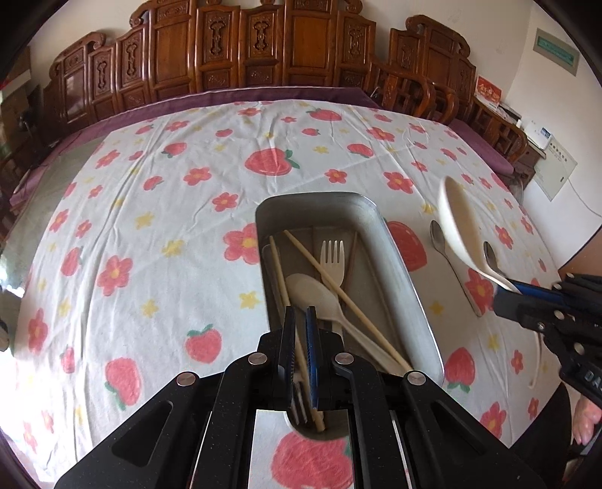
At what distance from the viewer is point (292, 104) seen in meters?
0.492

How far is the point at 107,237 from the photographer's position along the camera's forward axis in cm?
23.5

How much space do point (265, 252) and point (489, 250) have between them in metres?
0.323

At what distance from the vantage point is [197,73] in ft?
2.616

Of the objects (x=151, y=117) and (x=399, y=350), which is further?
(x=151, y=117)

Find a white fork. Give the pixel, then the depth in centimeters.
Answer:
(333, 260), 23.0 centimeters

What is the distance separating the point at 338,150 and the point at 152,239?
32.6cm

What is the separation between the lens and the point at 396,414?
2.37 inches

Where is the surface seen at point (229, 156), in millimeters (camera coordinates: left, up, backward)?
(116, 163, -341)

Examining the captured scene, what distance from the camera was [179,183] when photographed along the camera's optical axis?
298 millimetres

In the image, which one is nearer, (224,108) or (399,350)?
(399,350)

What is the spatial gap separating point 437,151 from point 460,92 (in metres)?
1.216

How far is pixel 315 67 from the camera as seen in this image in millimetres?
884

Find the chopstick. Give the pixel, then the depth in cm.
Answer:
(280, 271), 22.2 cm

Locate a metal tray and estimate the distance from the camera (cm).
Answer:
(393, 245), 19.7 cm

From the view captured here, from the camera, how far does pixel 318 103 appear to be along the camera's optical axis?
0.515 m

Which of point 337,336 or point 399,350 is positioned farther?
point 399,350

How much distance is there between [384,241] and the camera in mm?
212

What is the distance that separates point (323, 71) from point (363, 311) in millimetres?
1215

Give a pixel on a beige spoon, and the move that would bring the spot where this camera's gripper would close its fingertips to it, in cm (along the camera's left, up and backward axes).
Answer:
[312,293], offset (-1.1, 0.1, -7.6)

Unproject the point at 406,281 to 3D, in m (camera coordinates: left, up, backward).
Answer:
(-0.090, -0.021, -0.183)
